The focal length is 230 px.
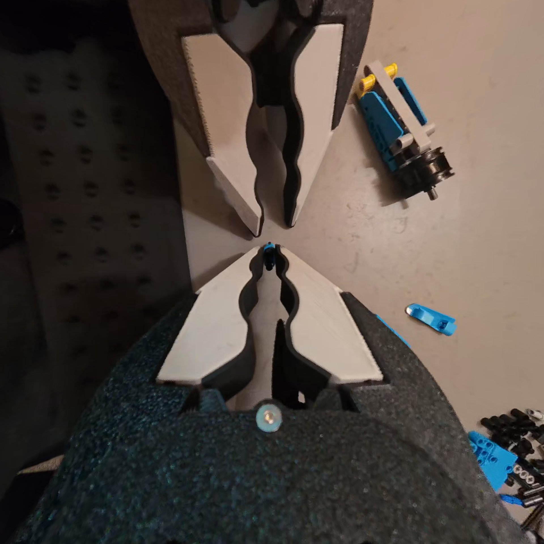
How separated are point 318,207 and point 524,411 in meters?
0.24

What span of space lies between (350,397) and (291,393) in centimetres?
13.9

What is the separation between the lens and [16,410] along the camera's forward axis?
146 millimetres

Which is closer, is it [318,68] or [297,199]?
[318,68]

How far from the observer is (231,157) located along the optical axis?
0.11m

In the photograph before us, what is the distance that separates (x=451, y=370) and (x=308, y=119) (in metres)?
0.22

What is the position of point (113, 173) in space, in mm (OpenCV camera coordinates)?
(-102, -63, 146)

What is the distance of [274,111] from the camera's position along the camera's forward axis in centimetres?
16.5

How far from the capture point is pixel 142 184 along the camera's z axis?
0.15 meters

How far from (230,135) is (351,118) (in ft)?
0.37

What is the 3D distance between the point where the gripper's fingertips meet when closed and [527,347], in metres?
0.23

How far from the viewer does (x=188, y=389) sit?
61mm

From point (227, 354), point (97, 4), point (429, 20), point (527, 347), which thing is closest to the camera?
point (227, 354)

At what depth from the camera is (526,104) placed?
0.17m

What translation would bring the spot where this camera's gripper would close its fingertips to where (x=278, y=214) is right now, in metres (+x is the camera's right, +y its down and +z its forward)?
(0.005, -0.029, 0.020)

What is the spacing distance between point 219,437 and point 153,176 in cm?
15.7

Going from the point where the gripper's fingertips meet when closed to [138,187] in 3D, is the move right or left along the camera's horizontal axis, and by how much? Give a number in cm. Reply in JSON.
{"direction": "left", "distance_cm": 8.6}

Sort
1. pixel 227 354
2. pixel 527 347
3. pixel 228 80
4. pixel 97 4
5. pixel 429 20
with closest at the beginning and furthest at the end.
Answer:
1. pixel 227 354
2. pixel 228 80
3. pixel 97 4
4. pixel 429 20
5. pixel 527 347

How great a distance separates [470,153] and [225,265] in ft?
0.67

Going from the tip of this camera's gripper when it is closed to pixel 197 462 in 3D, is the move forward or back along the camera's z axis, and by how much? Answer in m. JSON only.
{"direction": "back", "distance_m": 0.108}

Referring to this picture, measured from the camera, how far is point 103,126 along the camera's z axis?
14.3 cm

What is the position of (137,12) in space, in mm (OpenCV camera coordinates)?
(-42, -82, 72)

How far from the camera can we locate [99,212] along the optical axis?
5.81 inches

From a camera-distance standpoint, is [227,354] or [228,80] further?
[228,80]

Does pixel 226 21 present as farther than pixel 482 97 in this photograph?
No

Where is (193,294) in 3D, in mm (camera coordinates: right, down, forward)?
(-32, 9, 94)

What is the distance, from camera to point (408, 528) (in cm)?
3.8
